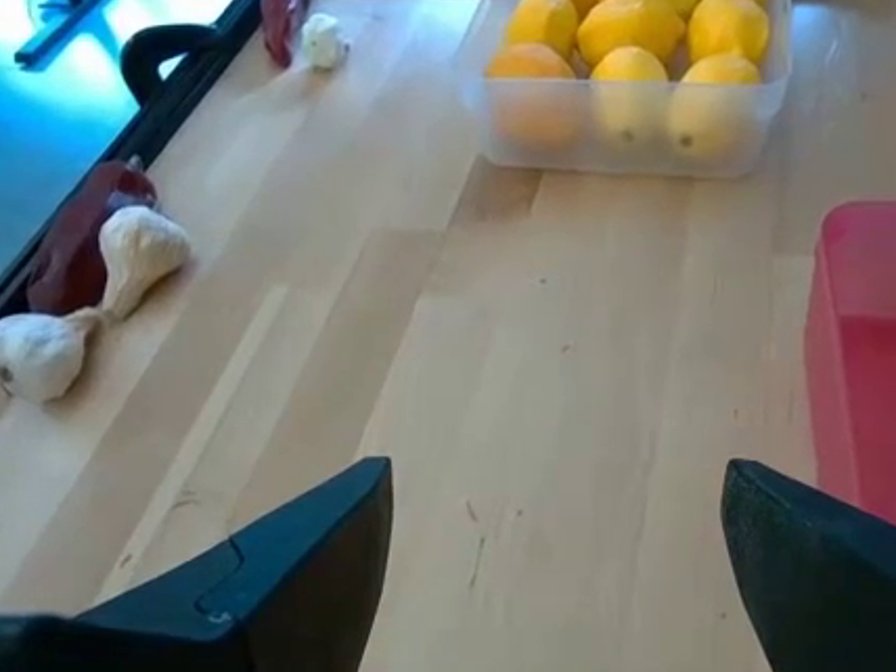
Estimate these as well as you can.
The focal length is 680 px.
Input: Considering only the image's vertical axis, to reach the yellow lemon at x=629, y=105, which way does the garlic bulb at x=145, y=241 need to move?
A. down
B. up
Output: B
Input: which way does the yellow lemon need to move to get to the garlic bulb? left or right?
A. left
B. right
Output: A
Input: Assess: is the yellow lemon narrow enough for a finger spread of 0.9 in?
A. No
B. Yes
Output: A
